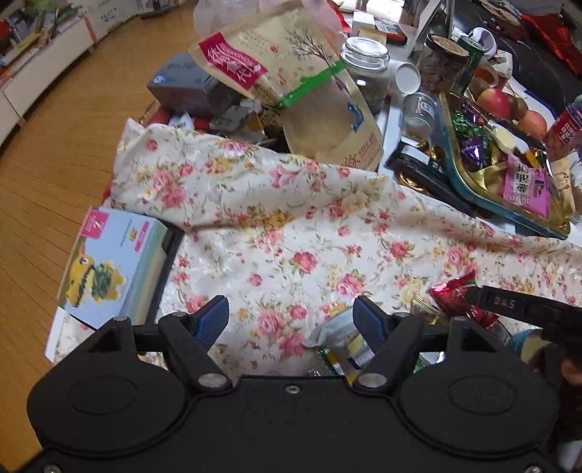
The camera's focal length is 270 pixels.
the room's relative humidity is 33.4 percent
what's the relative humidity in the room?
the room's relative humidity is 33.4 percent.
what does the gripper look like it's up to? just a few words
reaching for small wrapped packets
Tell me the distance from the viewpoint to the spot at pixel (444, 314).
Somewhere near 10.4 inches.
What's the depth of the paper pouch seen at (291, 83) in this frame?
Depth: 9.3 inches.
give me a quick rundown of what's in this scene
a black gripper with blue inner pads is reaching over a cluttered table that has a floral cloth on it. there's a tray full of wrapped snacks and fruit, some jars, a brown paper bag and a few boxes around the edges. a wooden floor shows on the left.
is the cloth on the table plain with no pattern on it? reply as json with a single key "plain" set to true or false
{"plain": false}
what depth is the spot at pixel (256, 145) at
11.6 inches, roughly.
